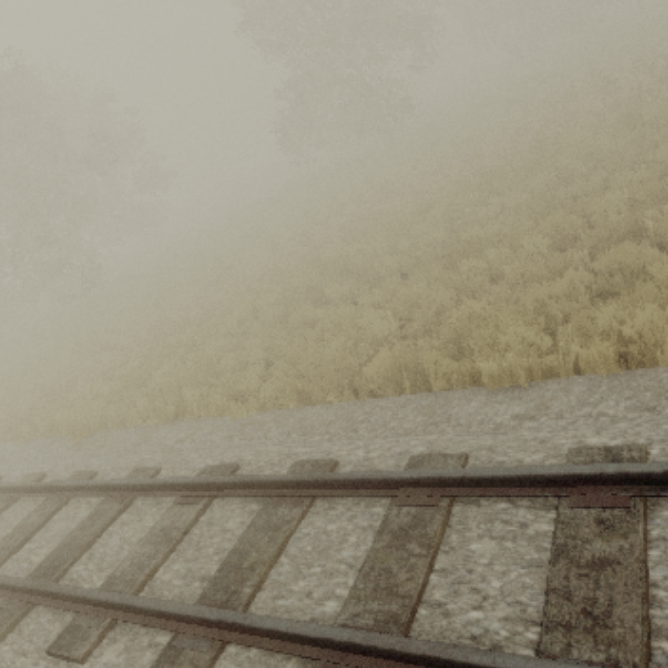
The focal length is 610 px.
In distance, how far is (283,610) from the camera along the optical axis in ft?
16.3

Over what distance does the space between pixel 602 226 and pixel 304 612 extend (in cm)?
751

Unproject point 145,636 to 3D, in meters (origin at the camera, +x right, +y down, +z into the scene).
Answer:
(-1.61, 2.50, 5.33)

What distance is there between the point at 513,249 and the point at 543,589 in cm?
801

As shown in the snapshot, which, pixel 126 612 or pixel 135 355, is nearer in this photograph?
pixel 126 612

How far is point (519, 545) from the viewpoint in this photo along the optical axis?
4.63 m

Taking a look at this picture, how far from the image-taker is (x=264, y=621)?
4600 mm

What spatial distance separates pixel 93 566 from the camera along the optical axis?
6617 millimetres

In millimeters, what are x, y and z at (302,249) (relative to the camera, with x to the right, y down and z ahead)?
(-1020, -2672, 18506)

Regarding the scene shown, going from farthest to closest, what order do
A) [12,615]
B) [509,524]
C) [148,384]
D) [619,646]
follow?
1. [148,384]
2. [12,615]
3. [509,524]
4. [619,646]

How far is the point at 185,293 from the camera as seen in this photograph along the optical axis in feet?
61.0

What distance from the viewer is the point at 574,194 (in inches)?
489

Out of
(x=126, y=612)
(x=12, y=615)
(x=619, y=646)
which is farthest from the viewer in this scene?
(x=12, y=615)

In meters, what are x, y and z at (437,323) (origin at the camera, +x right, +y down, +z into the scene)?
(1.55, -0.22, 9.62)

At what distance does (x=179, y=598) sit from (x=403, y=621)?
2.23 metres

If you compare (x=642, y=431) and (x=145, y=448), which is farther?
(x=145, y=448)

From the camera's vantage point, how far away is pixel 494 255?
10.7 metres

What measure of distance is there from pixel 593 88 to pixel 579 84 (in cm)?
170

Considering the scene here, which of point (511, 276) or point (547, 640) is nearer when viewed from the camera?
point (547, 640)

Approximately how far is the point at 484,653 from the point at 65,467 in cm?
766

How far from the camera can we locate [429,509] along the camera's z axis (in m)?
5.23
